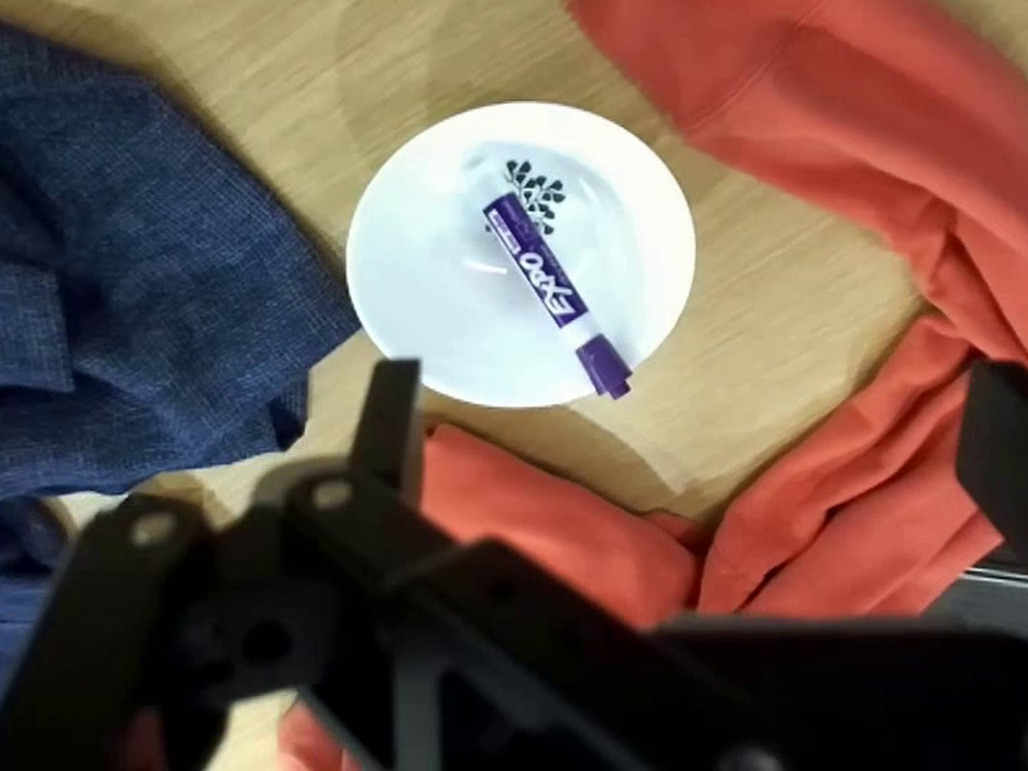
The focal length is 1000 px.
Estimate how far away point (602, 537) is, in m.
0.545
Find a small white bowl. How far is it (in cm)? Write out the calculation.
Position in the image: (447, 305)
Edge pixels: (346, 254), (695, 254)
Size in the image = 695 - 346 = 349 px
True size: about 14.9 cm
Depth = focal length * true size / size in the image = 1000 * 14.9 / 349 = 42.7 cm
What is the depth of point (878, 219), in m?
0.464
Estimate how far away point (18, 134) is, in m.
0.444
